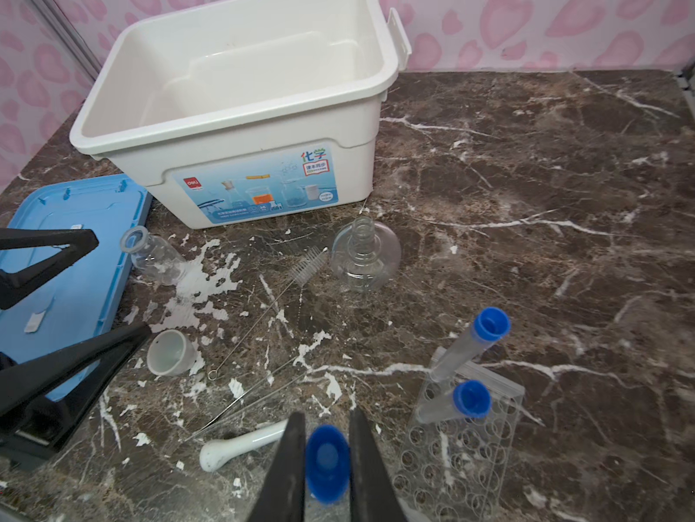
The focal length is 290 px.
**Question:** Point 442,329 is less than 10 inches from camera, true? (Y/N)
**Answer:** N

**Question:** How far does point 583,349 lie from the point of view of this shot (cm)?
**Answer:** That's 30.8 centimetres.

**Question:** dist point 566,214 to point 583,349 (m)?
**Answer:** That's roughly 0.156 metres.

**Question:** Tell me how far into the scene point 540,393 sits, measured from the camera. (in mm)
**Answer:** 293 millimetres or so.

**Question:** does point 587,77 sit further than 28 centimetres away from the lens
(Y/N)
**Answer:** Y

